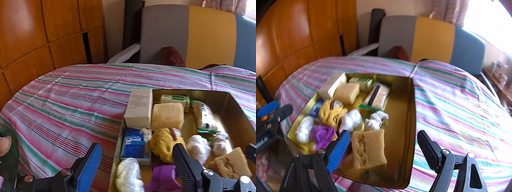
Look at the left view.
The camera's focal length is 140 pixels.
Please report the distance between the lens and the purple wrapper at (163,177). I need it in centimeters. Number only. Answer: 17.6
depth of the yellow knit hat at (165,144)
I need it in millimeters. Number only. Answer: 207
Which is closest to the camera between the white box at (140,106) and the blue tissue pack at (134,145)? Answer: blue tissue pack
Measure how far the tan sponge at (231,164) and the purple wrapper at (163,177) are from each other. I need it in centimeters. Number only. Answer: 11.9
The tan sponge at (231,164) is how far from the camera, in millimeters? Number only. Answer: 170
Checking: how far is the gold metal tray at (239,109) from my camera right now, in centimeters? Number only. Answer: 26.3
